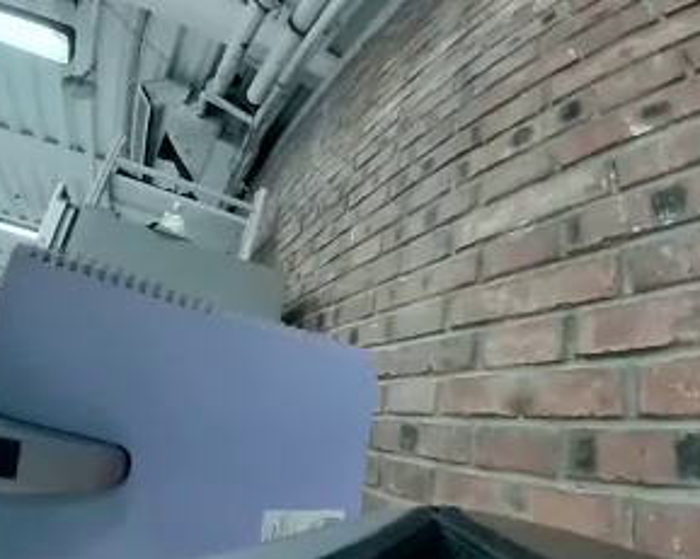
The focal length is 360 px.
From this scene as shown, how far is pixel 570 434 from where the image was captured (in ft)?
0.926

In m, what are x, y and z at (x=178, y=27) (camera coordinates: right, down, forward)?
(-0.954, -1.333, 1.778)

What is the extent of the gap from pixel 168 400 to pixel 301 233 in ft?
3.284

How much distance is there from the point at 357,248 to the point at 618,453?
639 mm

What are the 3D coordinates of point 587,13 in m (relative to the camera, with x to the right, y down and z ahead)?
(0.327, -0.418, 0.422)

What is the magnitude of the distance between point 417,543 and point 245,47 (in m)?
1.736

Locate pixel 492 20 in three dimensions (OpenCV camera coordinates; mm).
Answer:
(258, -532, 633)

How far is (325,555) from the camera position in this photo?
0.225ft

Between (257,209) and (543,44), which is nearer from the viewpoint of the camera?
(543,44)

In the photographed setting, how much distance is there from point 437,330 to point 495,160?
0.262m

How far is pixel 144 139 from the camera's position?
213.9cm

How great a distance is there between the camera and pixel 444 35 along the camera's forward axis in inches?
31.14

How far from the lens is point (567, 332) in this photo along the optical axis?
32.0 cm

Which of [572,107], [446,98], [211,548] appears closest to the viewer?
[211,548]

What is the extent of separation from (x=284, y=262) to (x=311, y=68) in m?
1.085

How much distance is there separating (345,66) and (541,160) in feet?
4.272

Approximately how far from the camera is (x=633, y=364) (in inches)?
9.92

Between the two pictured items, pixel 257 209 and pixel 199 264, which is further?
pixel 257 209

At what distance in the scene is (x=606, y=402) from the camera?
262 mm

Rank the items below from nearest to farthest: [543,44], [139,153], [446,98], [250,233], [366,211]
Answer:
1. [543,44]
2. [446,98]
3. [366,211]
4. [250,233]
5. [139,153]

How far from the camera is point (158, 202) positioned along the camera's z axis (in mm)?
1368

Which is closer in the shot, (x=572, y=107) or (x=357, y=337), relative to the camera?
(x=572, y=107)

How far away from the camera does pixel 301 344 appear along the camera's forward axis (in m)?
0.257
